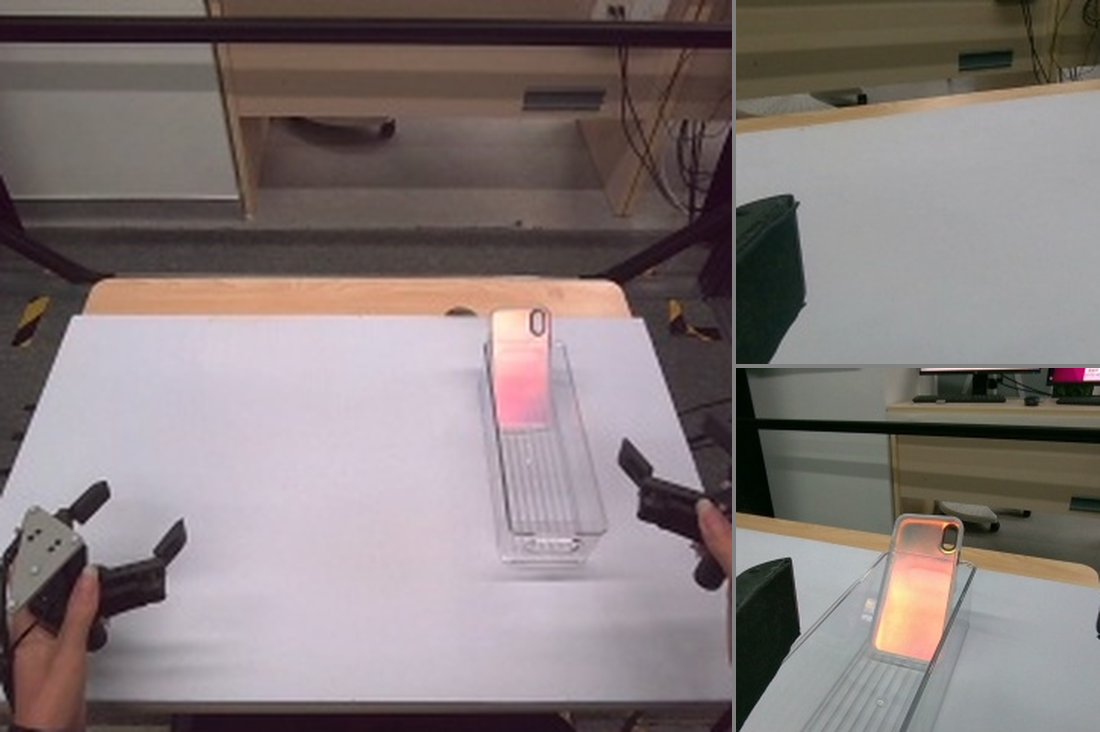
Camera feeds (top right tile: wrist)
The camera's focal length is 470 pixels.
### Let me know the depth of pixel (921, 191).
It's about 12.9 in away.

### Check which of pixel (762, 125) and pixel (1026, 181) is farther from the camera.
Pixel (762, 125) is further.

### What's the z-distance of pixel (754, 69) from the camera?
Maybe 55.6 in.

### What's the camera's distance to pixel (976, 125)?
Close to 17.2 in.

### So how far is pixel (754, 69) from pixel (762, 125)?
Close to 39.3 in.

### Estimate the distance between the camera and pixel (1022, 328).
8.3 in.

### So how far is pixel (951, 335) from pixel (921, 191)?
They're about 5.3 in apart.

### I'd like the distance from the camera to pixel (951, 335).
It's about 8.3 in away.

